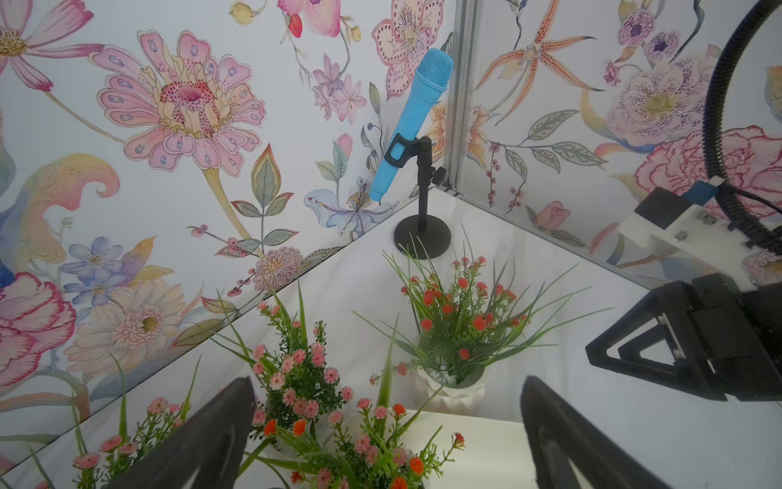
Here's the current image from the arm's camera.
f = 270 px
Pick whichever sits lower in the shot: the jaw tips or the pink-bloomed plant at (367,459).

the pink-bloomed plant at (367,459)

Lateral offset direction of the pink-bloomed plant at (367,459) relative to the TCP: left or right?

left

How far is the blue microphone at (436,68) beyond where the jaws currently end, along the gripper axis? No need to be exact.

34 centimetres

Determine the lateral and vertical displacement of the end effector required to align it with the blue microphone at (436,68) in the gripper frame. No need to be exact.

right: 6 centimetres and up: 11 centimetres

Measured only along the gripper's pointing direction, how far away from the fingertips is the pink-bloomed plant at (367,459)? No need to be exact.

3 centimetres

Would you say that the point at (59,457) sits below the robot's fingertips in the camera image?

yes

